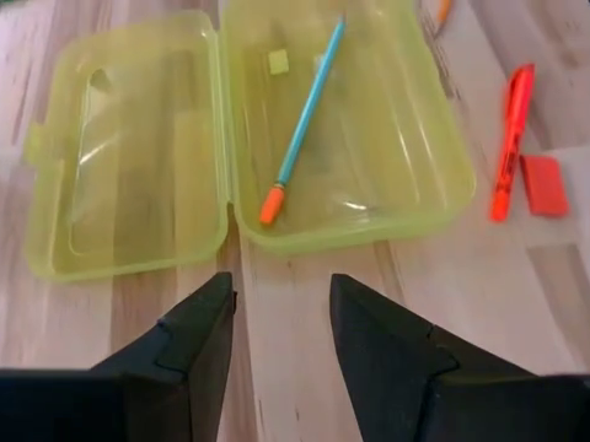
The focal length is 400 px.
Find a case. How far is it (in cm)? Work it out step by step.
Position in the image: (250, 123)
Edge pixels: (28, 155), (448, 104)
Apparent size = sqrt((448 - 28)**2 + (155 - 104)**2) = 423 px
Physical size ~ 31.6 cm
Distance from the camera = focal length * physical size / apparent size = 400 * 31.6 / 423 = 29.9 cm
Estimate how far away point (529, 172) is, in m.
0.268
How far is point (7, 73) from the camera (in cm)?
36.2
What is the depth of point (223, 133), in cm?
30.8
